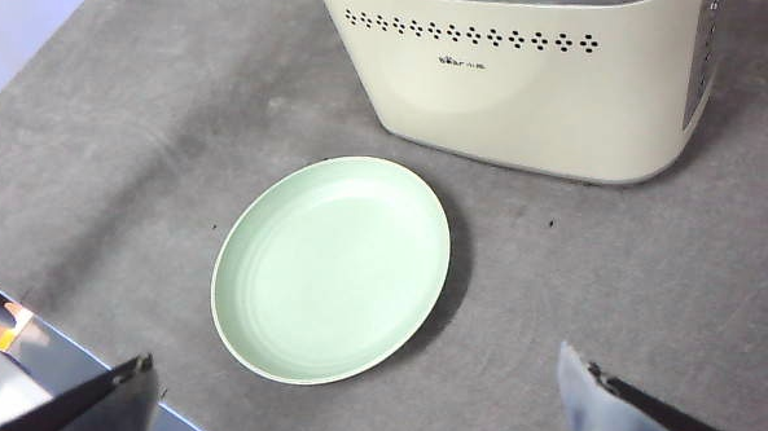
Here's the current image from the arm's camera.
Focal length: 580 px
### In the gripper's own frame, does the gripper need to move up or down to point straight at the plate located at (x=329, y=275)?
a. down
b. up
a. down

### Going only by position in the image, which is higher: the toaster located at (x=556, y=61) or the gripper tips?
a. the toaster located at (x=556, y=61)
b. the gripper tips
a. the toaster located at (x=556, y=61)

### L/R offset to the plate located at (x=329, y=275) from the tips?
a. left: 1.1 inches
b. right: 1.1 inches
a. left: 1.1 inches

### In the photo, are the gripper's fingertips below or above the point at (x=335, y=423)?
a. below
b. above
b. above

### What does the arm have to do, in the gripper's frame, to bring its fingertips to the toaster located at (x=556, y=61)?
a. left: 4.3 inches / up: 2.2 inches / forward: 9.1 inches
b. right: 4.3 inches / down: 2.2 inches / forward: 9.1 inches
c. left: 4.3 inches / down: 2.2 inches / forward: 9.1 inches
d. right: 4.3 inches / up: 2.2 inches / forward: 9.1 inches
d. right: 4.3 inches / up: 2.2 inches / forward: 9.1 inches

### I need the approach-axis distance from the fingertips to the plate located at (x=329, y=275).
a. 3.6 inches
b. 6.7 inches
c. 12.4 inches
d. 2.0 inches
c. 12.4 inches

